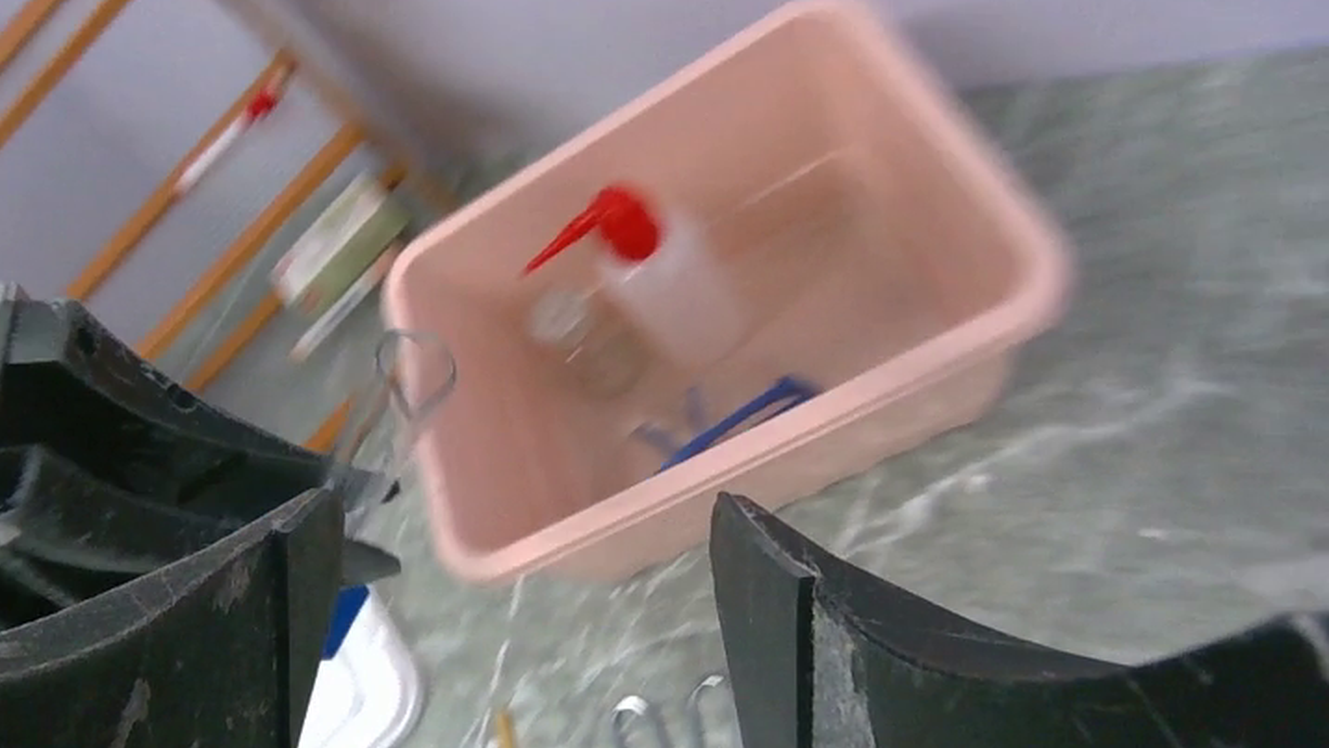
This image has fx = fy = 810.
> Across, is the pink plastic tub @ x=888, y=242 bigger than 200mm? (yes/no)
Yes.
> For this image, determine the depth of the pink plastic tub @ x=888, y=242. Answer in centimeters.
46.9
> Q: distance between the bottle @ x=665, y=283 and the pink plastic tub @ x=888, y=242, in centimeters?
14.5
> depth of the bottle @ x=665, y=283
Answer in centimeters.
43.0
